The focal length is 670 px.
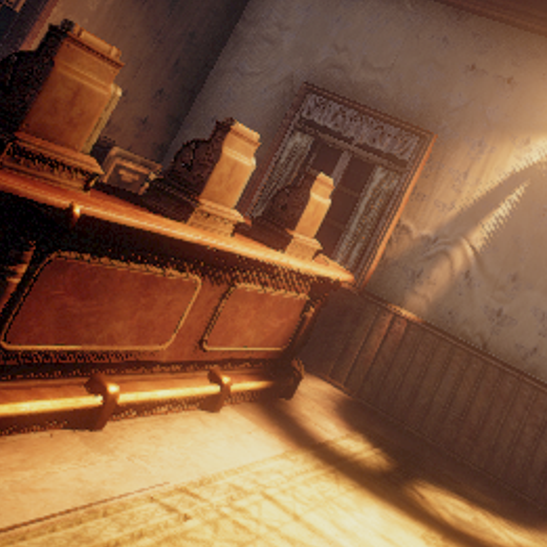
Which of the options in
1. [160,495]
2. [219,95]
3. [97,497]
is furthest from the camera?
[219,95]

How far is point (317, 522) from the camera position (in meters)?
3.46

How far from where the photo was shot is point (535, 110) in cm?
568

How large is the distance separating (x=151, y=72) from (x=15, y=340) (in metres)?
4.41

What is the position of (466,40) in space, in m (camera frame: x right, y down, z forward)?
(1.86, -2.27, 6.06)

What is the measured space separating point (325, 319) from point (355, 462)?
203 centimetres

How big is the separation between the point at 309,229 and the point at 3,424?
2386mm

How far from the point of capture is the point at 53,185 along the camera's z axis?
2.92 meters

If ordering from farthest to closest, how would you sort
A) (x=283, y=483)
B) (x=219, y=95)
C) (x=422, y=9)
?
(x=219, y=95)
(x=422, y=9)
(x=283, y=483)

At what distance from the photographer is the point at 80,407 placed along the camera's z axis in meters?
3.41

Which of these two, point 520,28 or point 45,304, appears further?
point 520,28

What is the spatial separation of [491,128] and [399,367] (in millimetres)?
2310

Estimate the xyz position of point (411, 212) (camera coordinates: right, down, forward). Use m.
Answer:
(1.30, -0.57, 6.16)

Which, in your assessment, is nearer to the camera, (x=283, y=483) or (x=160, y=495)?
(x=160, y=495)

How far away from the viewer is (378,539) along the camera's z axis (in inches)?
140

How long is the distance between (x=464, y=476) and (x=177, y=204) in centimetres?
317

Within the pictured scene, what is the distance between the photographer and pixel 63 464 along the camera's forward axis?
123 inches

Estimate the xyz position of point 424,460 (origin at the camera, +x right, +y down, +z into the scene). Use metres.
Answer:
(1.18, 1.38, 5.32)

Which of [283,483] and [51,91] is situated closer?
[51,91]

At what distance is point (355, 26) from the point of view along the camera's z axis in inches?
262

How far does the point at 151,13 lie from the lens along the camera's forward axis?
6.41 metres

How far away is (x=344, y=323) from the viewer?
6317mm

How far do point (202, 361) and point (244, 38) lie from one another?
13.9 feet
